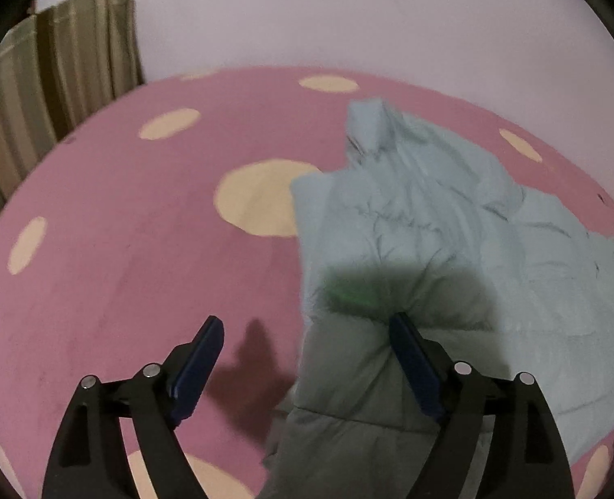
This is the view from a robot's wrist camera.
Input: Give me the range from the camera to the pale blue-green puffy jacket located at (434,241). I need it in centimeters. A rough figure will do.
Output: 13
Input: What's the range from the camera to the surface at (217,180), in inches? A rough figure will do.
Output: 9
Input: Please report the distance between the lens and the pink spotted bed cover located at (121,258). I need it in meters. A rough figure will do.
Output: 0.16
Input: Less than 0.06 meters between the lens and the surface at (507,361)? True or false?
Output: False
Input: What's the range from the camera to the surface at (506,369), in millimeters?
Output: 94
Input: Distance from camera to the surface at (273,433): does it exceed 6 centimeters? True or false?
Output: True
